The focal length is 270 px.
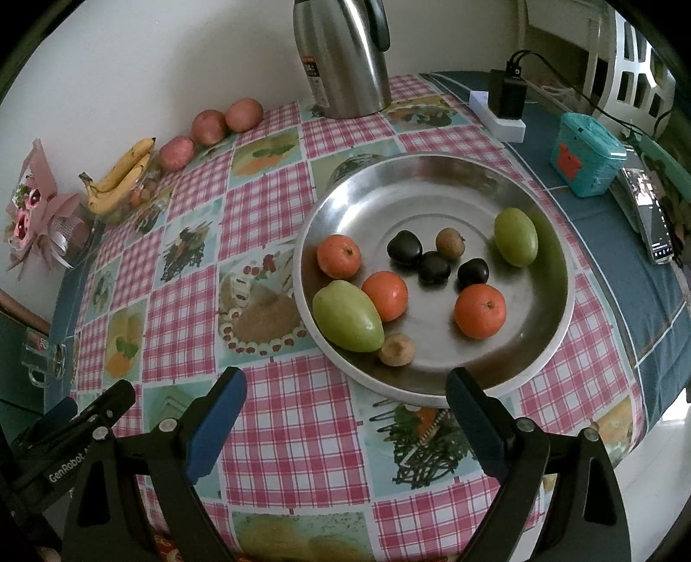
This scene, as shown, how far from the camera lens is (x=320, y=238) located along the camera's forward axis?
22.8cm

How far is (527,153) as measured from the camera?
0.814 ft

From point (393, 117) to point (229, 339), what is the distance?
36.4 centimetres

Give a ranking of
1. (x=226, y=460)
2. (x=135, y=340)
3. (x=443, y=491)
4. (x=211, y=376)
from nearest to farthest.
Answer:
(x=443, y=491) → (x=226, y=460) → (x=211, y=376) → (x=135, y=340)

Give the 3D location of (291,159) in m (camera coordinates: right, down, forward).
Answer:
(-0.072, -0.187, 0.320)

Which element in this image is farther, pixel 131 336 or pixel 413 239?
pixel 131 336

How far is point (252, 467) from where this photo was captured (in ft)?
0.566

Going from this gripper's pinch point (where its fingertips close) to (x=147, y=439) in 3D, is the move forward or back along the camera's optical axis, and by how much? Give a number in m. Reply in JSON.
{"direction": "back", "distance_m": 0.075}

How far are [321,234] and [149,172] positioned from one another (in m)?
0.447

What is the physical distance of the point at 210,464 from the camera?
6.4cm

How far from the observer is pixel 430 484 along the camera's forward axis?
0.465 feet

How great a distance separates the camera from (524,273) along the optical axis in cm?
19.0

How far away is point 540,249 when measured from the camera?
0.184 m

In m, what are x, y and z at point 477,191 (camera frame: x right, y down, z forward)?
(0.133, -0.105, 0.225)

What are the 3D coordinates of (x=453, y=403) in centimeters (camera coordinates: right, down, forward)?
(4.3, 4.2, 9.2)

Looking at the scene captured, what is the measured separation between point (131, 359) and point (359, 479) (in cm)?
30.3

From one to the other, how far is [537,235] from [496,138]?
19.4 cm

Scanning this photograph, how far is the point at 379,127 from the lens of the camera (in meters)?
0.313

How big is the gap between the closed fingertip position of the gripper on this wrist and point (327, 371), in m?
0.074

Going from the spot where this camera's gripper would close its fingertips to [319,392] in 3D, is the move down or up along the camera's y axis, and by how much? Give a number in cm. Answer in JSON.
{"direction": "down", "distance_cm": 3.6}

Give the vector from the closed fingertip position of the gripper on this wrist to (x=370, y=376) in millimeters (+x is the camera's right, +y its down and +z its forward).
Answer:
(15, 13, 30)

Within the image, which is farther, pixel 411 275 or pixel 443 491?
pixel 411 275

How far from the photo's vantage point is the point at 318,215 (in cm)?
22.6

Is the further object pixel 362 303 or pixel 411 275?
pixel 411 275

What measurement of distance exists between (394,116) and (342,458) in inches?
16.59

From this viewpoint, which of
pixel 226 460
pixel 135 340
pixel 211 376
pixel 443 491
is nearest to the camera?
pixel 443 491

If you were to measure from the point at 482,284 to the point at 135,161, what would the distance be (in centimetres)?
62.7
